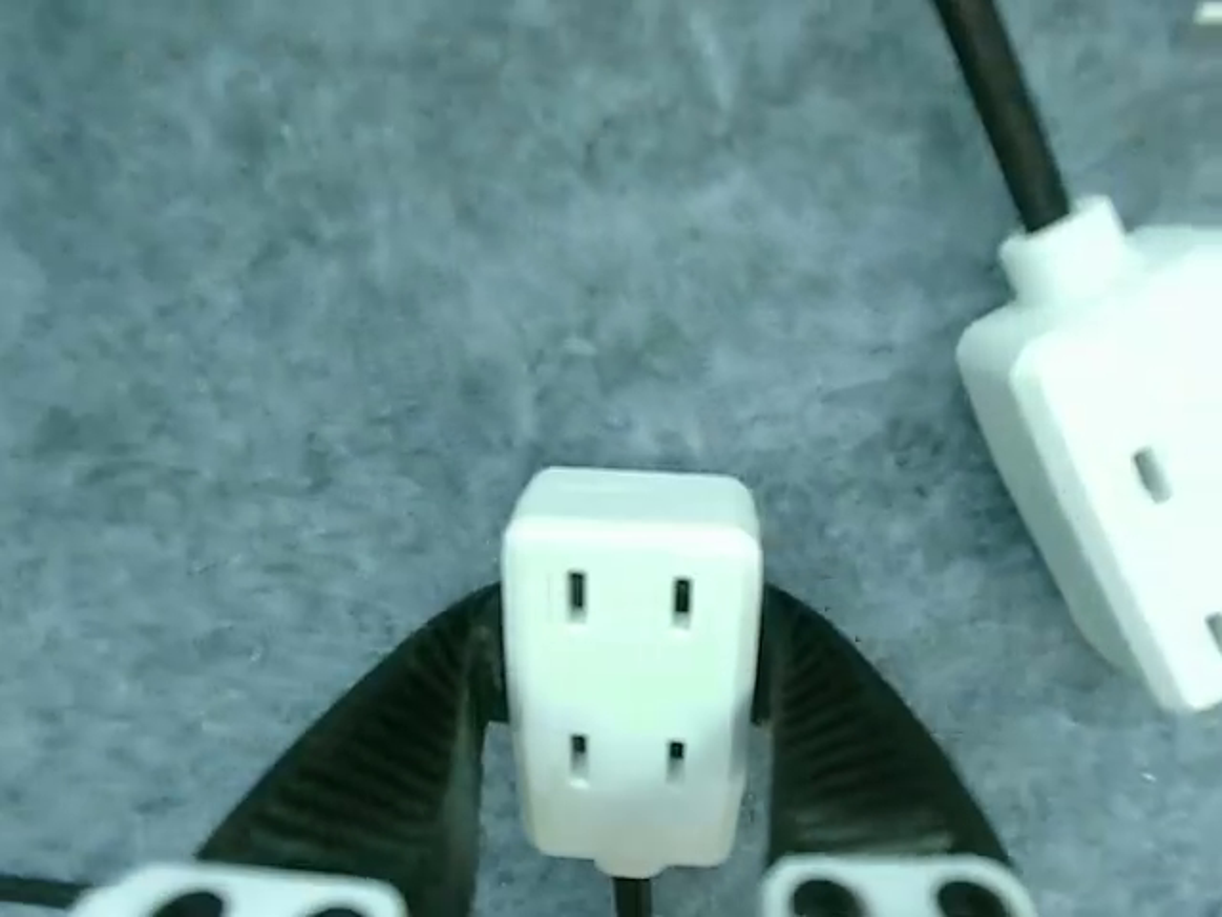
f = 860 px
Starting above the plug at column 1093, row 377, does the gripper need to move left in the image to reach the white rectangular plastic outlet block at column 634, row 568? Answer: yes
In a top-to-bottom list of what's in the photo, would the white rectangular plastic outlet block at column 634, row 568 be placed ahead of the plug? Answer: no
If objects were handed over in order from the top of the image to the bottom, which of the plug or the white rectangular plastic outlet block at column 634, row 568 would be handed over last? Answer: the white rectangular plastic outlet block
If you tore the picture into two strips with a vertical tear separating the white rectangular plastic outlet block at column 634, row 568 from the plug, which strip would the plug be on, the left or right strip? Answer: right
